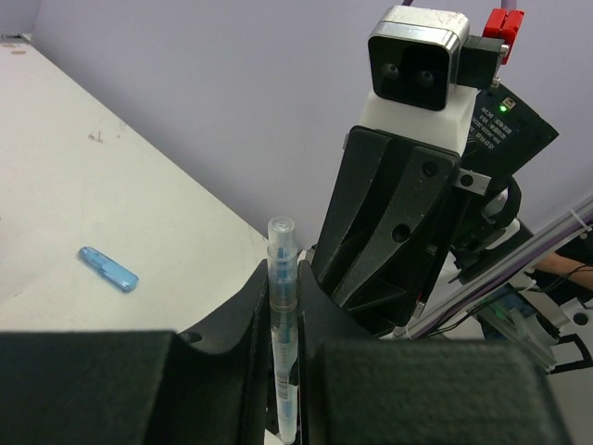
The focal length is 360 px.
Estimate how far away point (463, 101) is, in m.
0.182
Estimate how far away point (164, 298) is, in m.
0.520
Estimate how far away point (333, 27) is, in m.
0.608
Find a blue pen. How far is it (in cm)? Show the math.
Pixel: (116, 273)
Edge pixels: (79, 250), (135, 287)
Size in the image = √((135 - 79)² + (287 - 250)²) = 67 px
Real size ≈ 8.8 cm
Distance = focal length × real size / size in the image = 360 × 8.8 / 67 = 47.3 cm
